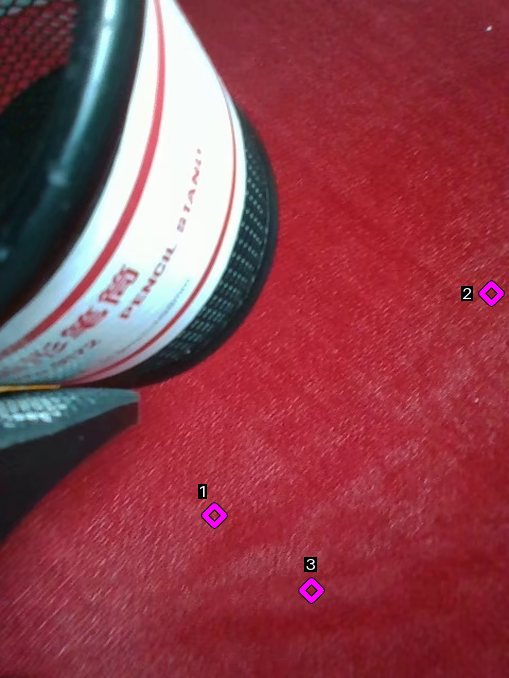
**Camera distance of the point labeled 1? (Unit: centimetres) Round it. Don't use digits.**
twenty-eight centimetres

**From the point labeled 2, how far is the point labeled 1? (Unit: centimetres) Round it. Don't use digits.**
sixteen centimetres

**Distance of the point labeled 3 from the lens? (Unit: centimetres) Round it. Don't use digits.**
twenty-seven centimetres

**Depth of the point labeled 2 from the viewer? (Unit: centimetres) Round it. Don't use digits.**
thirty centimetres

